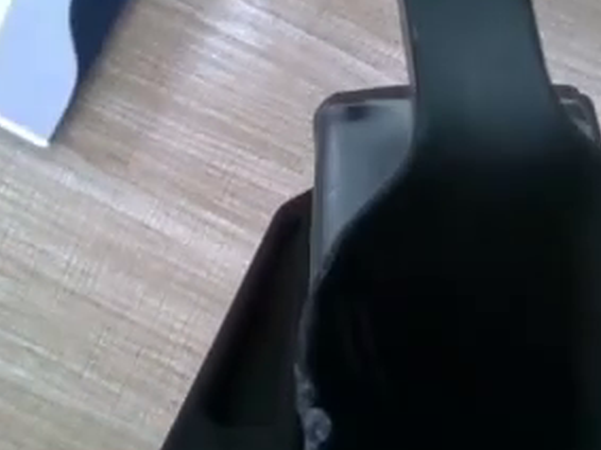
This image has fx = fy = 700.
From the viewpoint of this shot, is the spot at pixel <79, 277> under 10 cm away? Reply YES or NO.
NO
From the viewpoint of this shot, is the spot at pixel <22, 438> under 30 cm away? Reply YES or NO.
YES
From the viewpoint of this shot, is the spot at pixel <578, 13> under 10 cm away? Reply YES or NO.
NO
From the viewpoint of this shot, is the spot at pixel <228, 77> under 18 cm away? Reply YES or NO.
NO
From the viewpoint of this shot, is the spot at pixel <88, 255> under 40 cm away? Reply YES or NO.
YES
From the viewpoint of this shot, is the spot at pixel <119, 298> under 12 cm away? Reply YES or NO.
NO
